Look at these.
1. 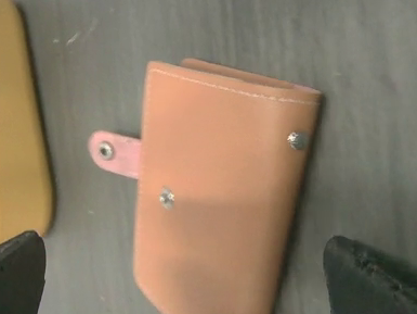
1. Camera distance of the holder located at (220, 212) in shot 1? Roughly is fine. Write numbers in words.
seventeen centimetres
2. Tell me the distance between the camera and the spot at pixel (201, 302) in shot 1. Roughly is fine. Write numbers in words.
eighteen centimetres
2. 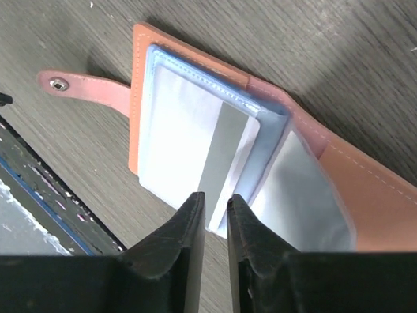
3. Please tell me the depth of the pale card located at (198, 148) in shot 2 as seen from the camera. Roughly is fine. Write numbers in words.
seventeen centimetres
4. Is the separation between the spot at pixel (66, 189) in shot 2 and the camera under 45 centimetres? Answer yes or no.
yes
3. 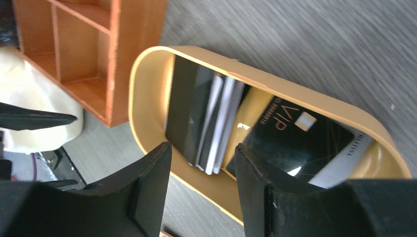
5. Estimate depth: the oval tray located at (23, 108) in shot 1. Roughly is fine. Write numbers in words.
thirty-two centimetres
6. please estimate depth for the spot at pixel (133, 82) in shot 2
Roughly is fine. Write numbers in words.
seventeen centimetres
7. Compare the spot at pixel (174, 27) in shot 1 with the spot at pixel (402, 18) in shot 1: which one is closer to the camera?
the spot at pixel (402, 18) in shot 1
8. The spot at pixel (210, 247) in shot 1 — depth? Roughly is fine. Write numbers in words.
seventeen centimetres
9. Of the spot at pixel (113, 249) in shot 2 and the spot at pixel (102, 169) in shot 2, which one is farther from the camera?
the spot at pixel (113, 249) in shot 2
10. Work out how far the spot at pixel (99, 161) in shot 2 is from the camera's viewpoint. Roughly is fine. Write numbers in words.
twenty-five centimetres
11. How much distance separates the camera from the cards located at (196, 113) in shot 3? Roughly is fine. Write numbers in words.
seventeen centimetres
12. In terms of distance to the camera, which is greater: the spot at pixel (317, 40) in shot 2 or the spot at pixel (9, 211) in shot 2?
the spot at pixel (9, 211) in shot 2
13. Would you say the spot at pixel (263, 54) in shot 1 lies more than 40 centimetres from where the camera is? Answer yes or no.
no
